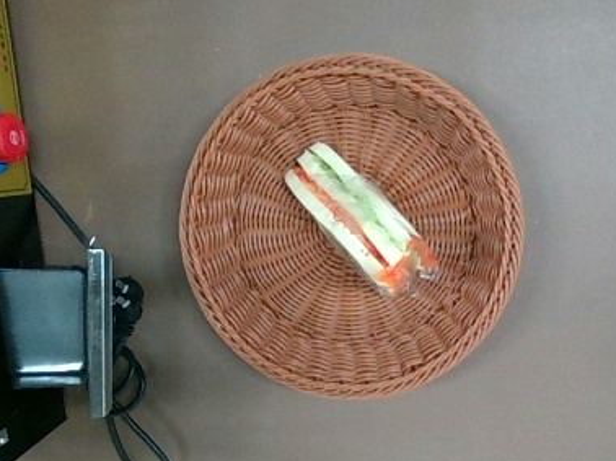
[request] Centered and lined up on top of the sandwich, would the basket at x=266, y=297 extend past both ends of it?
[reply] yes
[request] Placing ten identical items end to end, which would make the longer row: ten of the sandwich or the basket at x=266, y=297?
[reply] the basket
